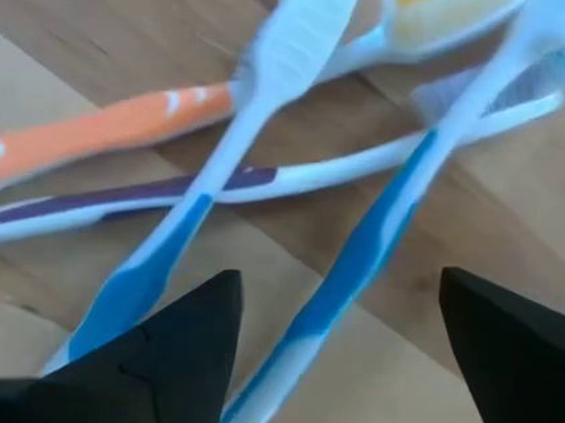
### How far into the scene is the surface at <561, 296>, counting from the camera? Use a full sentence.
The camera's distance to the surface at <561, 296> comes out to 4.0 inches.

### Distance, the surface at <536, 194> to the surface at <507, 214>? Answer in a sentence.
A straight line from the surface at <536, 194> to the surface at <507, 214> would be 0.3 inches long.

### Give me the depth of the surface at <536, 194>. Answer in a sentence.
In this image, the depth of the surface at <536, 194> is roughly 3.8 inches.

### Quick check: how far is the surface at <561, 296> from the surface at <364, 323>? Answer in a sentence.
Taking depth into account, the surface at <561, 296> and the surface at <364, 323> are 2.0 inches apart.

